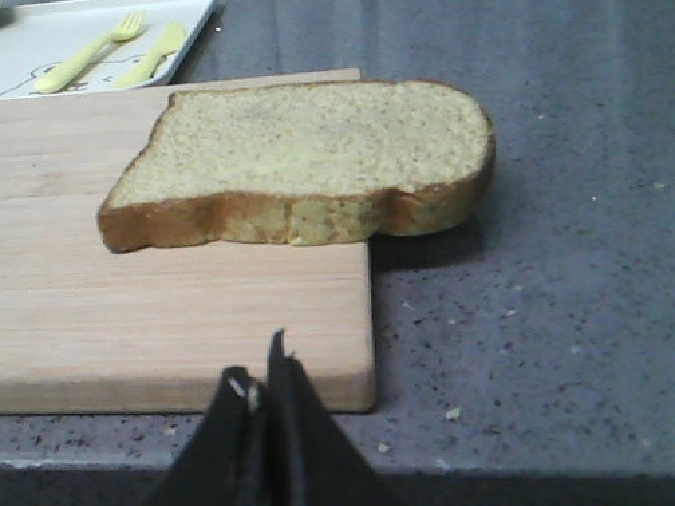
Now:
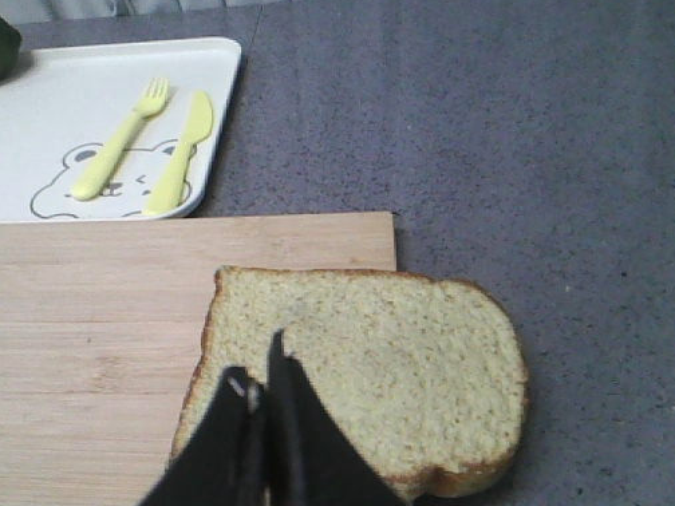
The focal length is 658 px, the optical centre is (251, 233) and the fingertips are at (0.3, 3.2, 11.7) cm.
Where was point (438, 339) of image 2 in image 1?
[398, 115]
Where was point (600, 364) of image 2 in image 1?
[576, 163]
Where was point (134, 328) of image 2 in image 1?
[83, 155]
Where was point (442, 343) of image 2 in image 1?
[402, 117]
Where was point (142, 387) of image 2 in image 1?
[85, 190]
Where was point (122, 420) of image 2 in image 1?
[60, 211]
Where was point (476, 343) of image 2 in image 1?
[438, 115]
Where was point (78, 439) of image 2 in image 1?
[9, 226]
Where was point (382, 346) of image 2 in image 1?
[339, 122]
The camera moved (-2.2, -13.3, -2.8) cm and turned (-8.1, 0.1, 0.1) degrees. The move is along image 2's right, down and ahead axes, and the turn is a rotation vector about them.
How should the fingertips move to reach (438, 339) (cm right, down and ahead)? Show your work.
Same point in image 1: (398, 115)
Lens distortion: small
Corrected for the turn = (398, 115) rotated by (8.1, -0.1, -0.1) degrees = (402, 16)
Disparity in y = 16 - 339 = -323 px
Pixels from centre = 16 - 233 = -217 px
Depth = (focal length × move down - pixels from centre × move ahead) / disparity = (658 × (-13.3) - (-217) × (-2.8)) / (-323) = (-8751.4 - 607.6) / (-323) = -9359 / (-323) = 29.0 cm
Right of the camera = (x - centre x) × depth / focal length = (438 - 251) × 29.0 / 658 = 8.2 cm
Down from the camera = (y - centre y) × depth / focal length = (339 - 233) × 29.0 / 658 = 4.7 cm
From the fingertips = (right, down, depth) - fingertips = (8.2, 4.7, 29.0) - (0.3, 3.2, 11.7) = (7.9, 1.5, 17.3) cm
Between the fingers? no
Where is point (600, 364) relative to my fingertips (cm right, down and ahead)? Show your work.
Same point in image 1: (576, 163)
Lens distortion: small
Corrected for the turn = (576, 163) rotated by (8.1, -0.1, -0.1) degrees = (583, 66)
Disparity in y = 66 - 364 = -298 px
Pixels from centre = 66 - 233 = -167 px
Depth = (focal length × move down - pixels from centre × move ahead) / disparity = (658 × (-13.3) - (-167) × (-2.8)) / (-298) = (-8751.4 - 467.6) / (-298) = -9219 / (-298) = 30.9 cm
Right of the camera ≈ 16.2 cm
Down from the camera ≈ 6.1 cm
From the fingertips = (right, down, depth) - fingertips = (16.2, 6.1, 30.9) - (0.3, 3.2, 11.7) = (15.9, 2.9, 19.2) cm
Between the fingers? no
